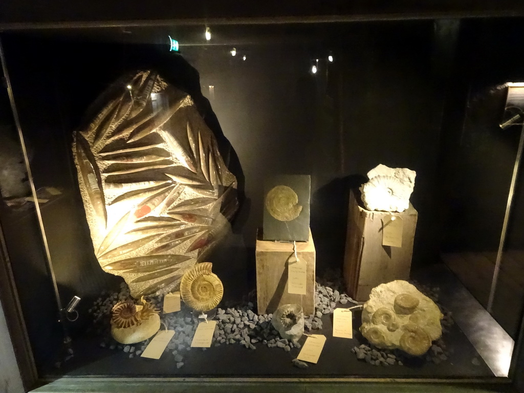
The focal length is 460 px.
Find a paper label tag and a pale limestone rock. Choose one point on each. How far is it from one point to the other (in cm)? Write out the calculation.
Paper label tag: at (297, 276), depth ≈ 103.6 cm
Pale limestone rock: at (400, 319), depth ≈ 98.8 cm
Difference in the image plane ≈ 23.6 cm
Depth difference = 103.6 − 98.8 = 4.8 cm
Distance = √(difference in the image plane² + depth difference²) = √(23.6² + 4.8²) = 24.1 cm
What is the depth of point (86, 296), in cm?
110.3
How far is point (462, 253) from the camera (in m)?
1.173
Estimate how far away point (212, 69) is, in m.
1.082
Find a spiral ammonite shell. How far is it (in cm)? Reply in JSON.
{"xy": [201, 288], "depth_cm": 104.6}
